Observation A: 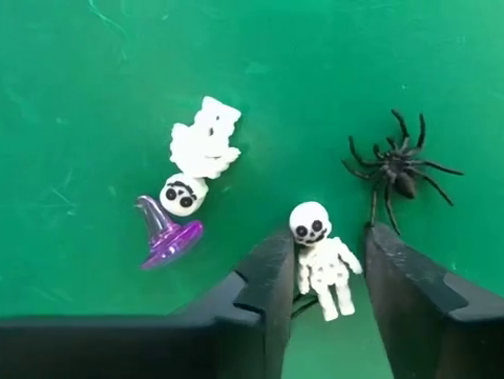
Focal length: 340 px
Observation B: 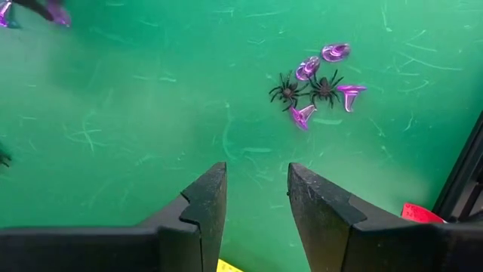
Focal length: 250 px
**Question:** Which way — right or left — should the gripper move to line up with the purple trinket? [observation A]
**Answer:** left

